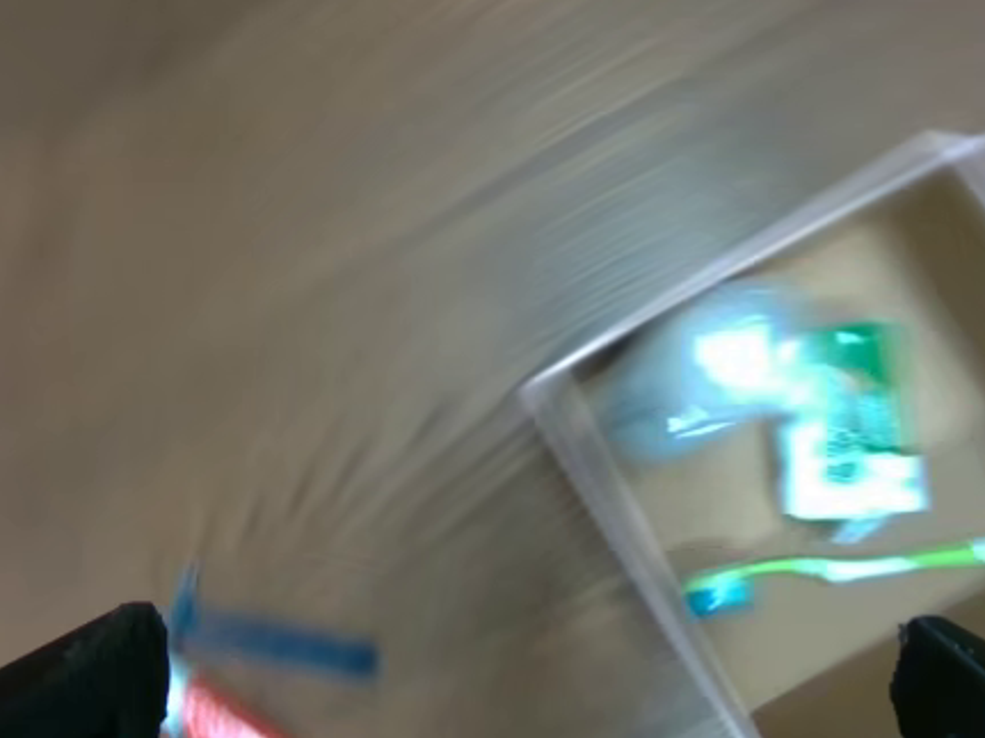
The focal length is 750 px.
Query: Which side edge, left or right, would the packet seen at (844, 423) leave the frame through if it took the shortest horizontal path out?
Result: right
Query: If a vertical line through the gripper splits the frame and I delete the piece holding the packet seen at (844, 423), is it the right or left piece that gets deleted?
Result: right
